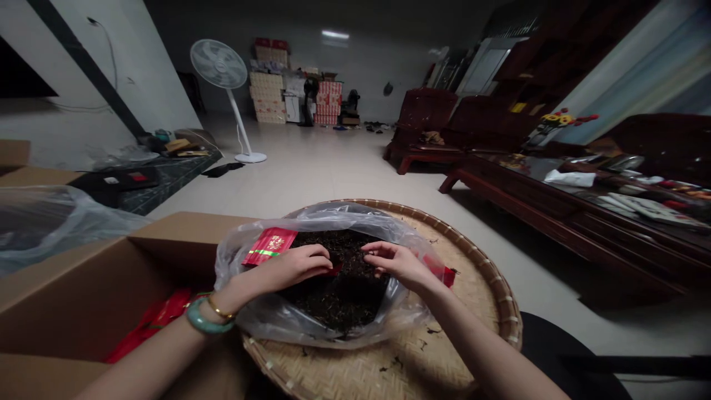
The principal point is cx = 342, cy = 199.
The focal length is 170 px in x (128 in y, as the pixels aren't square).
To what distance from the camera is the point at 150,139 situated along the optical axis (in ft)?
5.248

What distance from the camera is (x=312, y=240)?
0.441m

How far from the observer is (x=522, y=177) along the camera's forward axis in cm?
121.4

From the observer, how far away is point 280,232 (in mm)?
432

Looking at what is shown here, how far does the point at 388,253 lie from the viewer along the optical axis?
32.6cm

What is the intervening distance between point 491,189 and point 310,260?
5.086 feet

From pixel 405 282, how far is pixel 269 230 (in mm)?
341

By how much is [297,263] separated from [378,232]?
0.788ft

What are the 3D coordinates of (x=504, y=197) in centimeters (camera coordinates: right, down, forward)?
(114.4, -2.2, 122.5)

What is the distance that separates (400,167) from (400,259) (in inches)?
78.90

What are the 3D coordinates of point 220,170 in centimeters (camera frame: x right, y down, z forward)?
(-124.3, -38.9, 174.6)

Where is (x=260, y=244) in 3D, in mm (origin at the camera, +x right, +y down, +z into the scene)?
(-194, 139, 406)

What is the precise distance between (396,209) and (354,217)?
1.142ft

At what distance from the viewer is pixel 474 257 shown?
0.529 metres

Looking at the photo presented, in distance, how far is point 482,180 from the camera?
1377 millimetres

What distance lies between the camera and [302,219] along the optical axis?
16.59 inches

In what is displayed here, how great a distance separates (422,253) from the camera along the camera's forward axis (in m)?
0.435

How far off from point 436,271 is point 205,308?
0.449 m
